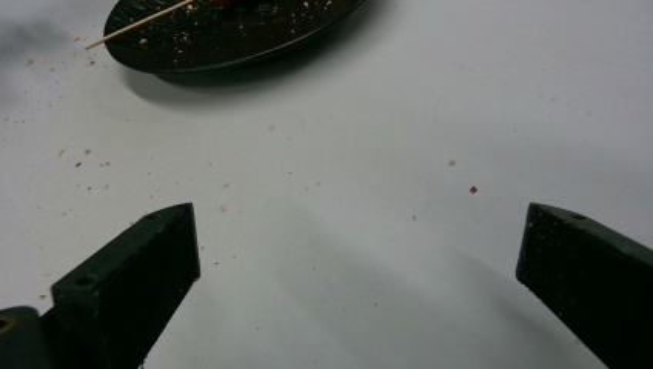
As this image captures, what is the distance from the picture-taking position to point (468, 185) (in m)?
0.135

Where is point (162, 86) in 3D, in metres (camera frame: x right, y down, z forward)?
(-0.108, -0.064, 0.220)

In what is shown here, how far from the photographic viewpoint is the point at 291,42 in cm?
17.8

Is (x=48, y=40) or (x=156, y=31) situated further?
(x=48, y=40)

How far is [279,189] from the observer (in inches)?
6.01

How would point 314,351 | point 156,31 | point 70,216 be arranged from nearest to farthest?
1. point 314,351
2. point 70,216
3. point 156,31

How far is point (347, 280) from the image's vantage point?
122 mm

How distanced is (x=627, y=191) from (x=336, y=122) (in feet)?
0.394

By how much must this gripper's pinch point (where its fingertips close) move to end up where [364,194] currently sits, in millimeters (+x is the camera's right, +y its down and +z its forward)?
(7, -2, 30)

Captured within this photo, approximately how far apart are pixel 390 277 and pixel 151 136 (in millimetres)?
156

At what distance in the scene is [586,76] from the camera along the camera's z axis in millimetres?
155

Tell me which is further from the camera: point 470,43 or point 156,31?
point 156,31

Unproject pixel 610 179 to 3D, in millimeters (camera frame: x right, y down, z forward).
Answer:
(107, -2, 124)

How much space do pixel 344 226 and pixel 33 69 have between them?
11.96 inches

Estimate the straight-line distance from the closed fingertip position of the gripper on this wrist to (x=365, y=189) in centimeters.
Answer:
3.2

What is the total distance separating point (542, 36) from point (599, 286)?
0.526 feet

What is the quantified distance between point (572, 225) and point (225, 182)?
0.136 meters

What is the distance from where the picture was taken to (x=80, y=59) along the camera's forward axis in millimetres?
266

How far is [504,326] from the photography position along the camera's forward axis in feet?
0.341

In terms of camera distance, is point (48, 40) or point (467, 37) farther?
point (48, 40)

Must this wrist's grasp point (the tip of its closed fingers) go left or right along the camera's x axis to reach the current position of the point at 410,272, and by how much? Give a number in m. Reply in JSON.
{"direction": "right", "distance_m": 0.021}

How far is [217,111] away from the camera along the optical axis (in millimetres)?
194

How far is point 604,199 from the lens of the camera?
12.1cm

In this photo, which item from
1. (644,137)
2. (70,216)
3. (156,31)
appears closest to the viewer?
(644,137)

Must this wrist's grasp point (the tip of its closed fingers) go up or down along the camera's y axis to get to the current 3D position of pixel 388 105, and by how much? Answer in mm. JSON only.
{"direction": "up", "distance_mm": 47}

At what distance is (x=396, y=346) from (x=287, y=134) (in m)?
0.110

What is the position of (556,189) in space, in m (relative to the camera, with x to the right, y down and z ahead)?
(0.088, 0.002, 0.126)
